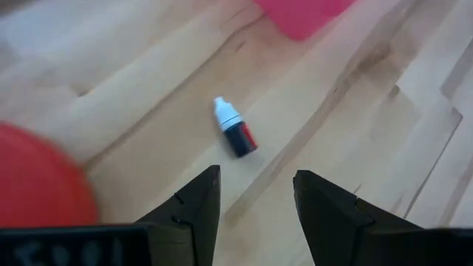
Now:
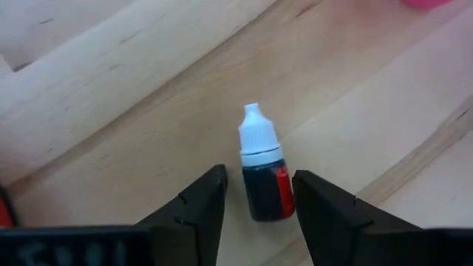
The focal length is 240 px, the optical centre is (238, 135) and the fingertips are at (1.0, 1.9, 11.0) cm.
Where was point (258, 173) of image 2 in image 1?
[231, 130]
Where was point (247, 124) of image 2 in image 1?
[219, 107]
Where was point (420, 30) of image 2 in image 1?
[301, 52]
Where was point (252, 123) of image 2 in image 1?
[221, 105]
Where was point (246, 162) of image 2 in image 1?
[224, 128]
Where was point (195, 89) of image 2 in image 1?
[186, 95]
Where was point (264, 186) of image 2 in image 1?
[236, 135]
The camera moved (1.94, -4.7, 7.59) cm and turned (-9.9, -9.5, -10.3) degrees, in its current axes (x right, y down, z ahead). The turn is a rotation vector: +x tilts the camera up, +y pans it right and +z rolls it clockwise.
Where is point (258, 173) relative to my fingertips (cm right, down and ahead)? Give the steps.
Same point in image 1: (231, 130)
Lens distortion: small
With the camera's turn undone = (231, 130) rotated by (9.9, 9.5, 10.3) degrees = (276, 90)
Disparity in y = 90 − 173 = -83 px
Pixels from centre = 90 − 135 = -45 px
Depth = (focal length × move down − pixels from centre × move ahead) ÷ disparity = (240 × (-4.7) − (-45) × 7.59) ÷ (-83) = (-1128 − (-341.55)) ÷ (-83) = -786.45 ÷ (-83) = 9.5 cm
Right of the camera = (x − centre x) × depth ÷ focal length = (258 − 238) × 9.5 ÷ 240 = 0.8 cm
Down from the camera = (y − centre y) × depth ÷ focal length = (173 − 135) × 9.5 ÷ 240 = 1.5 cm
From the fingertips = (right, down, depth) − fingertips = (0.8, 1.5, 9.5) − (1.0, 1.9, 11.0) = (-0.2, -0.4, -1.5) cm
Between the fingers? yes
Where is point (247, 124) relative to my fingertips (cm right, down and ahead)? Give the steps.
Same point in image 1: (219, 107)
Lens distortion: small
With the camera's turn undone = (219, 107) rotated by (9.9, 9.5, 10.3) degrees = (268, 64)
Disparity in y = 64 − 124 = -60 px
Pixels from centre = 64 − 135 = -71 px
Depth = (focal length × move down − pixels from centre × move ahead) ÷ disparity = (240 × (-4.7) − (-71) × 7.59) ÷ (-60) = (-1128 − (-538.89)) ÷ (-60) = -589.11 ÷ (-60) = 9.8 cm
Right of the camera = (x − centre x) × depth ÷ focal length = (247 − 238) × 9.8 ÷ 240 = 0.4 cm
Down from the camera = (y − centre y) × depth ÷ focal length = (124 − 135) × 9.8 ÷ 240 = -0.4 cm
From the fingertips = (right, down, depth) − fingertips = (0.4, -0.4, 9.8) − (1.0, 1.9, 11.0) = (-0.6, -2.3, -1.2) cm
Between the fingers? no
